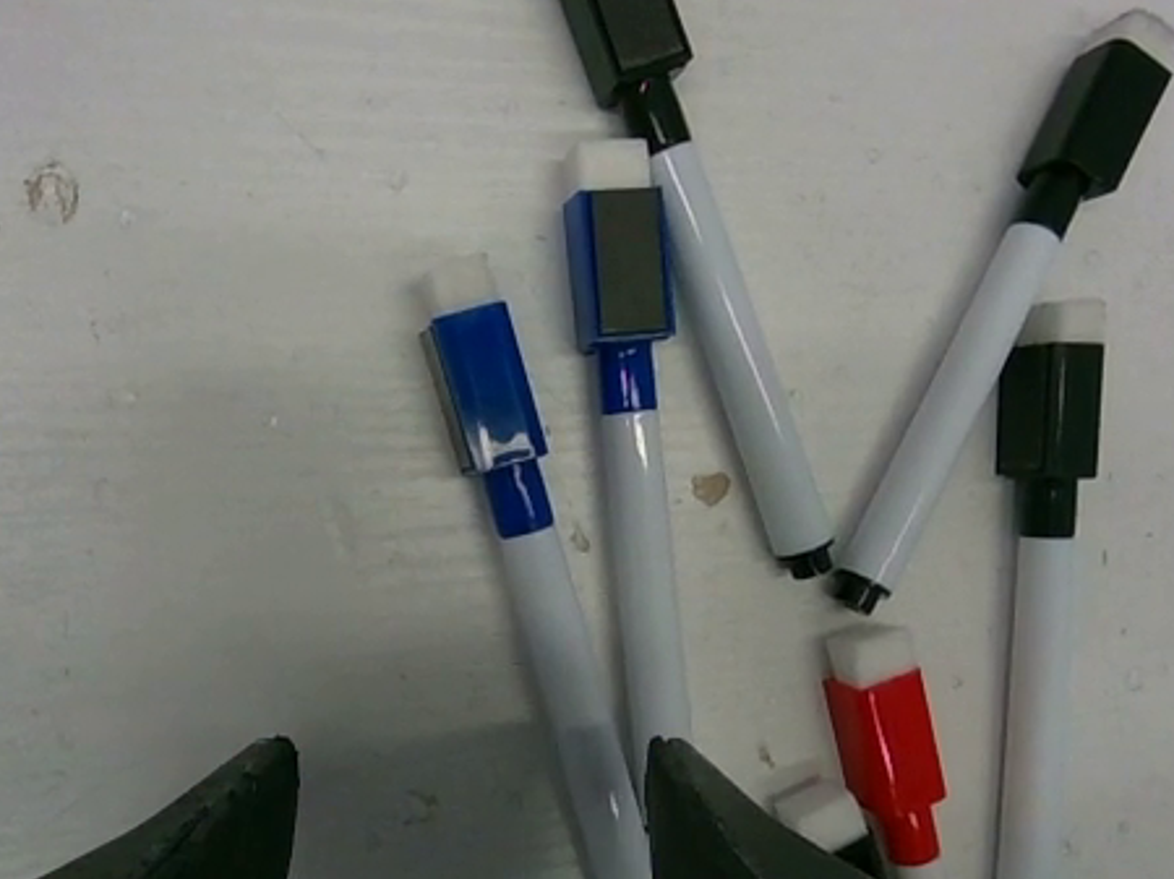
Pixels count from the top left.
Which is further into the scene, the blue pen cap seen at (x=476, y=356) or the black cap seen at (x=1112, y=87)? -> Between the blue pen cap seen at (x=476, y=356) and the black cap seen at (x=1112, y=87), the object deeper in the scene is the black cap.
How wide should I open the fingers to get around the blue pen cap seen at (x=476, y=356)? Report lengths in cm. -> The estimated width of the blue pen cap seen at (x=476, y=356) is 1.3 centimetres.
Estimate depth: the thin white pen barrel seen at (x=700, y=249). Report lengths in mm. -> The thin white pen barrel seen at (x=700, y=249) appears at a camera distance of 156 millimetres.
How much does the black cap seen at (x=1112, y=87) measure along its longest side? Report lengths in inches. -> Based on the photo, the length of the black cap seen at (x=1112, y=87) is estimated at 1.2 inches.
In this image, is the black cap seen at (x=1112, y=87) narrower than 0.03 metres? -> Yes.
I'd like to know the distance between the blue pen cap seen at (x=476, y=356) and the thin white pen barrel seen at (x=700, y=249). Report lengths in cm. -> The thin white pen barrel seen at (x=700, y=249) lies at a distance from the blue pen cap seen at (x=476, y=356) of about 4.1 centimetres.
